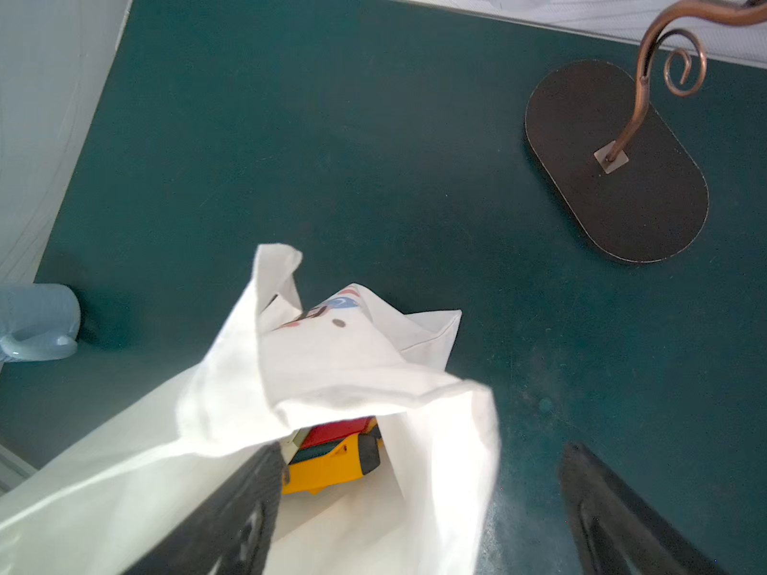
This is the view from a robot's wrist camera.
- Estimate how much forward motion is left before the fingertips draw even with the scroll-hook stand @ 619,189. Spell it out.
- Two hundred seventy-seven millimetres
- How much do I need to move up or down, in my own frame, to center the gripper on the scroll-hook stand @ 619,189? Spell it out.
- Twenty millimetres up
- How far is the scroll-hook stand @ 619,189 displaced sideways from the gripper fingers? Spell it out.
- Two hundred ten millimetres to the right
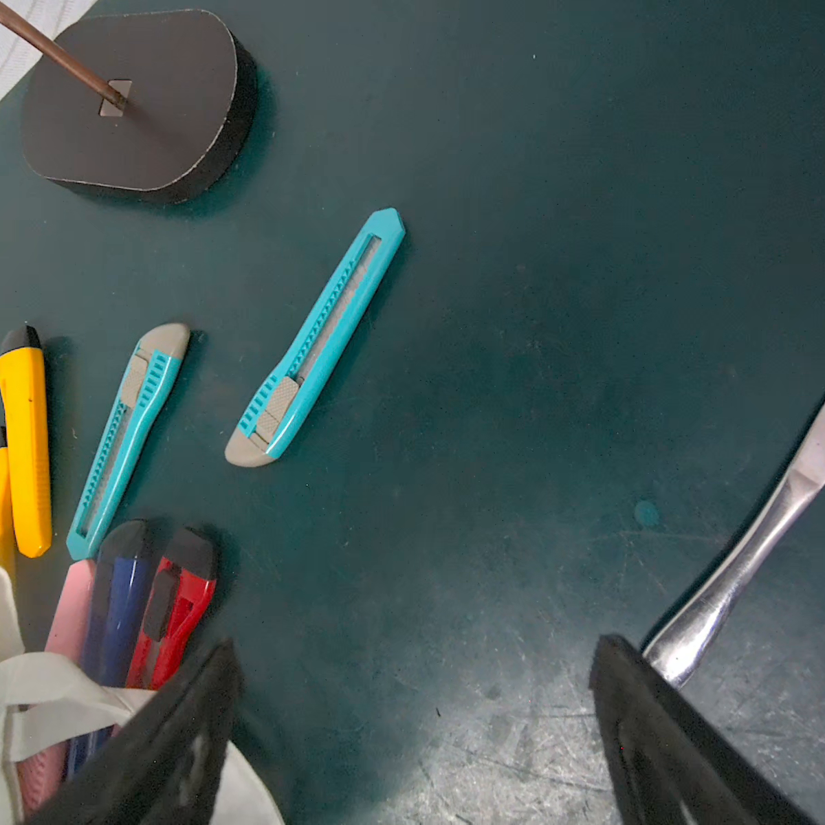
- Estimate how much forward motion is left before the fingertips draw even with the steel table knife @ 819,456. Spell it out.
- Ninety-four millimetres
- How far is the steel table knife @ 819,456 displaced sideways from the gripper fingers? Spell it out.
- One hundred sixty-five millimetres to the right
